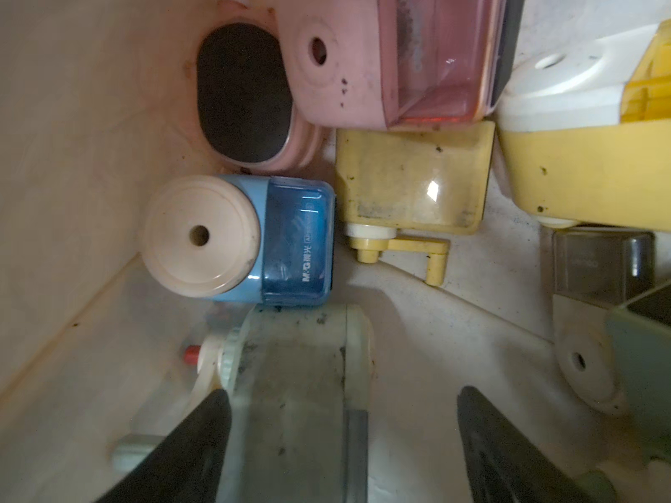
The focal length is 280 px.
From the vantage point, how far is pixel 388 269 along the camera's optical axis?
18.5 centimetres

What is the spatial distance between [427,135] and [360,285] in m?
0.092

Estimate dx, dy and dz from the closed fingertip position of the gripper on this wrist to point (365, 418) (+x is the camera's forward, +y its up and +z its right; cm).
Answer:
(1.7, -1.3, 0.9)

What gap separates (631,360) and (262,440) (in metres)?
0.143

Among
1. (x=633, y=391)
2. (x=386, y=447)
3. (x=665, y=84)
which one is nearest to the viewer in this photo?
(x=665, y=84)

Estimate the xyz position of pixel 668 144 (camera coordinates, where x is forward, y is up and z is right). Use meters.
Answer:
(0.091, 0.033, 0.112)

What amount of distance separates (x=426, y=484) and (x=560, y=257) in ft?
0.453

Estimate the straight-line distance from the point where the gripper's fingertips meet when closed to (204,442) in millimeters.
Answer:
42

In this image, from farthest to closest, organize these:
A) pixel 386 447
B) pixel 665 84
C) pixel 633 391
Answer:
pixel 386 447, pixel 633 391, pixel 665 84

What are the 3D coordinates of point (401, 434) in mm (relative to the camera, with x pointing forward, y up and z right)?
(159, -96, 37)

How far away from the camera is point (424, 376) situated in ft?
0.547

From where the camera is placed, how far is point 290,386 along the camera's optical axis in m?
0.115

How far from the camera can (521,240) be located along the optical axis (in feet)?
0.589

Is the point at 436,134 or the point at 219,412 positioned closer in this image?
the point at 219,412

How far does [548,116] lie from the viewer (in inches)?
4.37

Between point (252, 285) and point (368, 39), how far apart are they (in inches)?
3.89

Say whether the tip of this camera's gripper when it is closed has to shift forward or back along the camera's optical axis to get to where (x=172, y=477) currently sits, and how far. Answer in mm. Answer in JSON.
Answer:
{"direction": "back", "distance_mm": 29}

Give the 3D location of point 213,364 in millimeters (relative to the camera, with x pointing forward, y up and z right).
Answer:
(134, -49, -57)

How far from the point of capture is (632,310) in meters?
0.105

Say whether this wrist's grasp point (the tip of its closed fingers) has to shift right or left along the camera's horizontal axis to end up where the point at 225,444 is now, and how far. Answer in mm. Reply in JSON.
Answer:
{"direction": "left", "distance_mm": 40}

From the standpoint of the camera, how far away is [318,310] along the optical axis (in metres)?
0.132

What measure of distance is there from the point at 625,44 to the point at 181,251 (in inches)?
7.48

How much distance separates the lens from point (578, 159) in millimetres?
112

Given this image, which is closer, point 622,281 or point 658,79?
point 658,79

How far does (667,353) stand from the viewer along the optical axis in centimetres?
9.2

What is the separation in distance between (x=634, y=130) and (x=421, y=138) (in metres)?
0.077

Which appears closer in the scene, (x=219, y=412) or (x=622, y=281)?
(x=219, y=412)
